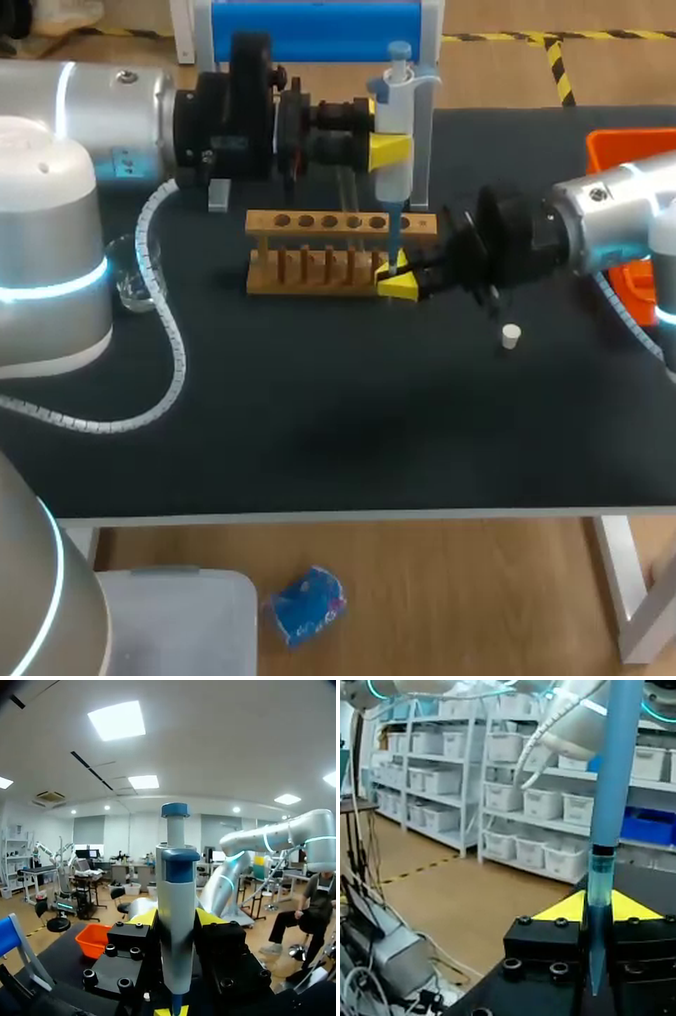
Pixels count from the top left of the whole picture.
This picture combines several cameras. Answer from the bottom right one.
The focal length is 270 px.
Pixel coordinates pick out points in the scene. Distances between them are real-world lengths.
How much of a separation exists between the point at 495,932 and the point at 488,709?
1.94 metres

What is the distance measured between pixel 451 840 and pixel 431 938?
147.6 cm

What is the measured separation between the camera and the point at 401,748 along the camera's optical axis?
323.1 cm

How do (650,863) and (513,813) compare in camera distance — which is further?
(513,813)

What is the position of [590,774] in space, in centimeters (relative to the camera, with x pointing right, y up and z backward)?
(59.1, 53.5, -180.8)

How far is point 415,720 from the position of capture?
9.543 feet

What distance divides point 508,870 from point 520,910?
2.181 feet

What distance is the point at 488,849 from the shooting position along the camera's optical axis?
2.51m

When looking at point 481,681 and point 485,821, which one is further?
point 485,821

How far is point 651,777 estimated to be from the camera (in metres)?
1.59

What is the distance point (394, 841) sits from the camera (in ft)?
9.71

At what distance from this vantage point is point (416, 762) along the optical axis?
338.4cm

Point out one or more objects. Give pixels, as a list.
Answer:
- tube [597, 877]

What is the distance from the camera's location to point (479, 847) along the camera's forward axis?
2.58 metres

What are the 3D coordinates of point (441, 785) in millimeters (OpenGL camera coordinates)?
(-767, 648, -2882)

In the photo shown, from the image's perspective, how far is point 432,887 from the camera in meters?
2.08

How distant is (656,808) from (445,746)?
213.7cm

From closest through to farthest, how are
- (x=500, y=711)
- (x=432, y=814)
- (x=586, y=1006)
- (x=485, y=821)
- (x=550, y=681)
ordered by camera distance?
(x=586, y=1006) → (x=550, y=681) → (x=500, y=711) → (x=485, y=821) → (x=432, y=814)
